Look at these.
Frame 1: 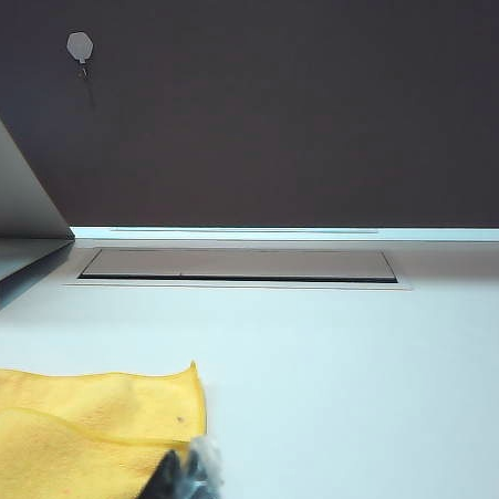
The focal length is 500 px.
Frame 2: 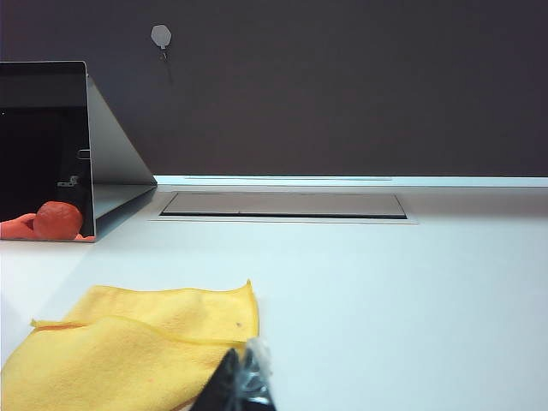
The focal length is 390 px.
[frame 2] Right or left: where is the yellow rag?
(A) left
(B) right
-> A
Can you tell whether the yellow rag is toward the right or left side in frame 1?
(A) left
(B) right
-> A
